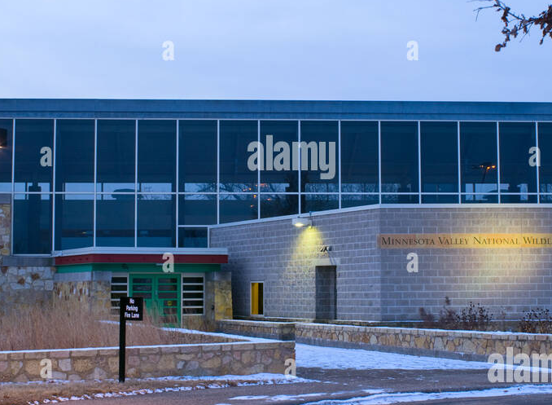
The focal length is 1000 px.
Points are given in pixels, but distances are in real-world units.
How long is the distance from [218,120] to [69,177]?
6.90 m

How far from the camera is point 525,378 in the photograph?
19203mm

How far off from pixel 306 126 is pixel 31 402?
1218 inches

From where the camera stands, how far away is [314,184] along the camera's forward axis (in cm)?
4357

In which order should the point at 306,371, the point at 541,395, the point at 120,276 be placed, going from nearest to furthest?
the point at 541,395, the point at 306,371, the point at 120,276

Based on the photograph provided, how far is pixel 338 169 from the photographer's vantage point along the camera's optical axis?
43.7 m

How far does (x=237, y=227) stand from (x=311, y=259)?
6243 millimetres

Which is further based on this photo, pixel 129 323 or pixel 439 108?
pixel 439 108

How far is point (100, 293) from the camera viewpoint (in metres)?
36.3

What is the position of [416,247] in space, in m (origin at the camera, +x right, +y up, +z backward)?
(4.34, -1.38, -30.84)

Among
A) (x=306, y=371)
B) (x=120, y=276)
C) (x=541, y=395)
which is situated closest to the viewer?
(x=541, y=395)

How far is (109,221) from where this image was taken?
43311 millimetres

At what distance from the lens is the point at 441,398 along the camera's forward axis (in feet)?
54.1

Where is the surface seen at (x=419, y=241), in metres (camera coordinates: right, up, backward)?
(4.44, -1.21, -30.87)

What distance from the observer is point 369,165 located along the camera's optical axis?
43.7m

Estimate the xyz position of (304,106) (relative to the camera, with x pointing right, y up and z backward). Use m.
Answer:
(1.28, 4.24, -44.14)

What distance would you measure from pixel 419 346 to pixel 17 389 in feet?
41.8

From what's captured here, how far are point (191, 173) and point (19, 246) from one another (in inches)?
313

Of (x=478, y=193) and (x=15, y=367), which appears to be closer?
(x=15, y=367)

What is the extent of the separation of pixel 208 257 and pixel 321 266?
6.72 meters

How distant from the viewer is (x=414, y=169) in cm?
4381

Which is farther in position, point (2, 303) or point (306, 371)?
point (2, 303)

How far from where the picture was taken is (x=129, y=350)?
59.6ft
